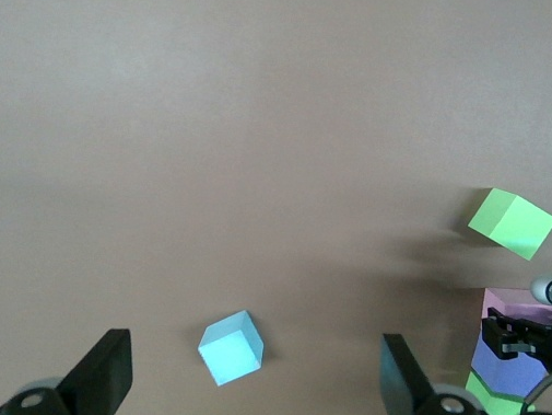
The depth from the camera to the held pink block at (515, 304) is 52.1 centimeters.
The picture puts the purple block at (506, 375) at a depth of 53.0 centimeters.
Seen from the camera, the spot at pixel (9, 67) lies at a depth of 53.7 centimeters.
